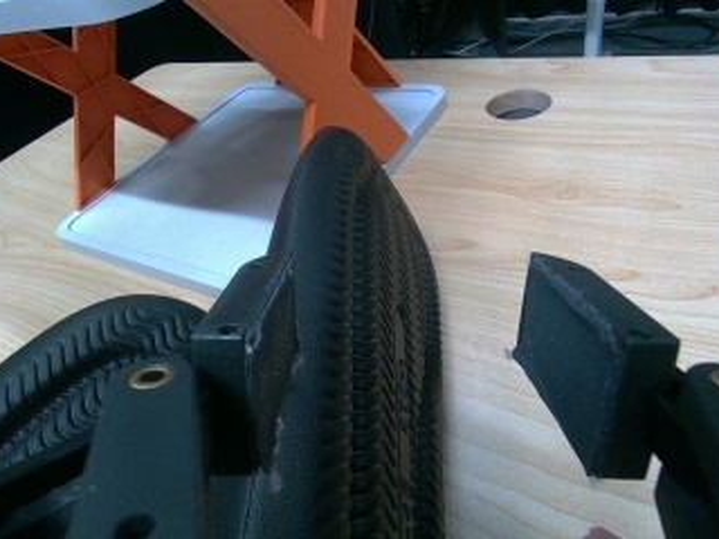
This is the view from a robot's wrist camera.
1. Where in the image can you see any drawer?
Not in the image.
2. Does point <423, 418> appear deeper in the image than point <358, 418>? Reply YES or NO.
YES.
3. Let me know the depth of the ribbed sole @ <369, 259>. Answer in cm.
~17.8 centimetres.
